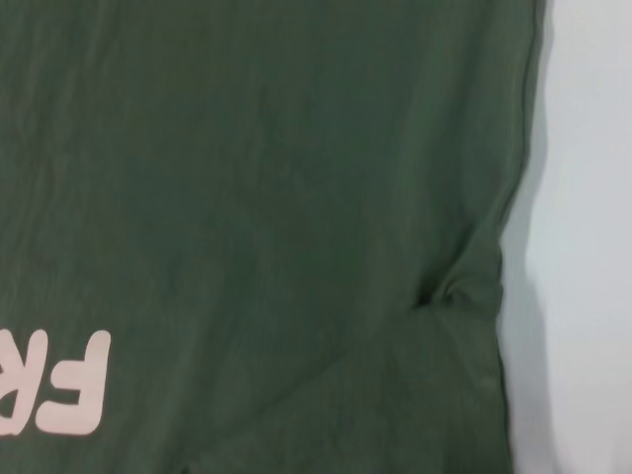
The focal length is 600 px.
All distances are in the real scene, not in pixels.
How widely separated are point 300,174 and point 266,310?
0.215 ft

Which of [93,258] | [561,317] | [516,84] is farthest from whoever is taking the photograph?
[93,258]

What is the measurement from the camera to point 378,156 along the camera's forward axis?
269mm

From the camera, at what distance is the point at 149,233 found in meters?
0.29

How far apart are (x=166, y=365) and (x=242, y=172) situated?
96 mm

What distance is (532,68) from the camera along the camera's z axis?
0.851 feet

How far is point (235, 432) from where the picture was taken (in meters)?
0.25

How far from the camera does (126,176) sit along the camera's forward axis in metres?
0.31

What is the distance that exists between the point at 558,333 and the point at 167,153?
0.20m

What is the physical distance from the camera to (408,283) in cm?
24.3

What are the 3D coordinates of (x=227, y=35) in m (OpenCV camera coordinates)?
(-0.050, -0.109, 0.322)

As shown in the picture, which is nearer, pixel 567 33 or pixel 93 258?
pixel 567 33

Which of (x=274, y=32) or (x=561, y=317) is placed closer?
(x=561, y=317)

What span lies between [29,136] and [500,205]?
263 mm

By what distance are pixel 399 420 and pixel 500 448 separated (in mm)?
37

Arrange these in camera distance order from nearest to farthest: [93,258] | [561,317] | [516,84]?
[561,317] → [516,84] → [93,258]

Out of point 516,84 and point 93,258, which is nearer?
point 516,84

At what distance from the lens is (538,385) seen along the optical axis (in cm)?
21.8

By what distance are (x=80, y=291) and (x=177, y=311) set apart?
0.187 feet

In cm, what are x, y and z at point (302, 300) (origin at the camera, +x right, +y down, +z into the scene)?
(-0.8, 2.7, 25.6)

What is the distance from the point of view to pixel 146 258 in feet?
0.95

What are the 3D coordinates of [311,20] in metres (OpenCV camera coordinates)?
(-0.005, -0.111, 0.307)

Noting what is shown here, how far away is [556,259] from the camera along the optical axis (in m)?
0.23
